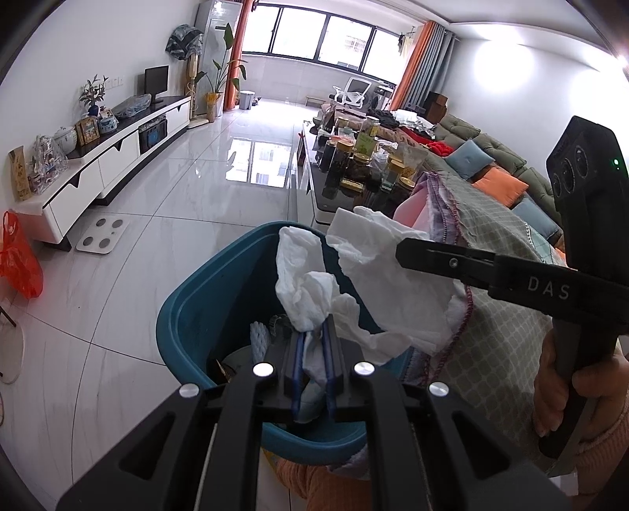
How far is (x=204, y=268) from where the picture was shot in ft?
0.65

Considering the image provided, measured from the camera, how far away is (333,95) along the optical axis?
130.85 inches

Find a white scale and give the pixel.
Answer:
[103, 235]

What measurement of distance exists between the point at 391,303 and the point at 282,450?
0.400 feet

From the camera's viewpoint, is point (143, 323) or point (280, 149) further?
point (280, 149)

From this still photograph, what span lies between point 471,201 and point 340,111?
2.33 meters

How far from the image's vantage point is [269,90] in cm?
353.4

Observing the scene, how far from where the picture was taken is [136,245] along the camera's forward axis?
94.8 cm

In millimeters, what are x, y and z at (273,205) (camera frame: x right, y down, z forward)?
(-252, -337, 1431)

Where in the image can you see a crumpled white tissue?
(303, 291)

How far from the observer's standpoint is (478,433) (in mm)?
42

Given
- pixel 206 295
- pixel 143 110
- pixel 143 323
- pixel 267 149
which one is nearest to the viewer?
pixel 206 295

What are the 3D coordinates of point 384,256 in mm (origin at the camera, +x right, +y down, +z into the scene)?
(46, -4, 157)

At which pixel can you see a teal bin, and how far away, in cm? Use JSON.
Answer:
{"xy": [205, 299], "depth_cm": 20.6}

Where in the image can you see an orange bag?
(18, 263)

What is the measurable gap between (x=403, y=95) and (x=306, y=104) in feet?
5.99

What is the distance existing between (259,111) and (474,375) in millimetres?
3783

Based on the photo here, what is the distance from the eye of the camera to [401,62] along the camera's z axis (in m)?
3.19

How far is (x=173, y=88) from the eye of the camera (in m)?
1.81

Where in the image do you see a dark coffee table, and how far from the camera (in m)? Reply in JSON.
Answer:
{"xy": [315, 197], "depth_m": 0.846}

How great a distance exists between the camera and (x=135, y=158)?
124.8 cm

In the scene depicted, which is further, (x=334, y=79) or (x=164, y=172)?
(x=334, y=79)

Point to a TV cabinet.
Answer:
(98, 165)
